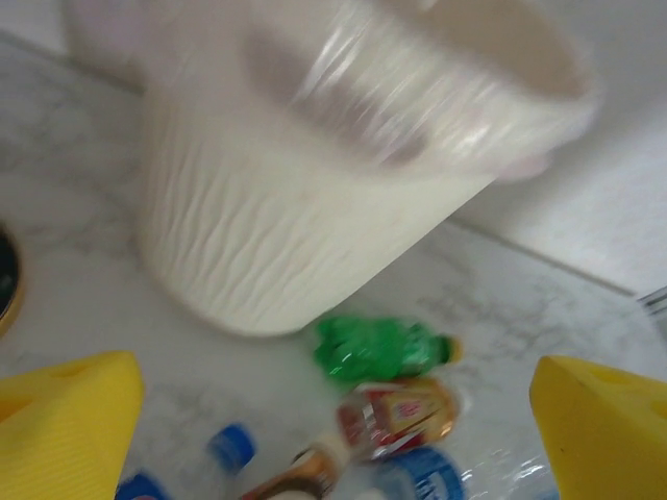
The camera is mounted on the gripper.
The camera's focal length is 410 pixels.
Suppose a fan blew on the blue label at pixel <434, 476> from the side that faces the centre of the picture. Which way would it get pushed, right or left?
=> right
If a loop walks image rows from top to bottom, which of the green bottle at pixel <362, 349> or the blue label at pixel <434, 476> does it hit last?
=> the blue label
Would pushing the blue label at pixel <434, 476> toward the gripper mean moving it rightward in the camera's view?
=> no
